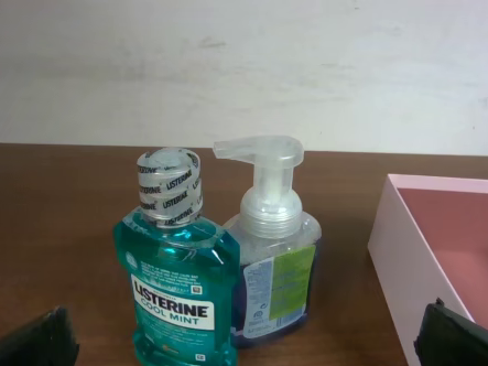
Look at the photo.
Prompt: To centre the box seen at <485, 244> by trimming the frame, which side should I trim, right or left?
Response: Left.

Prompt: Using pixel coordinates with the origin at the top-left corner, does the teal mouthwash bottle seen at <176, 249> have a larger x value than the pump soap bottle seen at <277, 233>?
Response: No.

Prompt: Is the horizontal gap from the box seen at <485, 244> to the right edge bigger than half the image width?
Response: No.

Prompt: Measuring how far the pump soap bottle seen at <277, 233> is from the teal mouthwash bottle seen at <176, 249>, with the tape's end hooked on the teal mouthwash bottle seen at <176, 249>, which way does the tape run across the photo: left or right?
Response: Right.

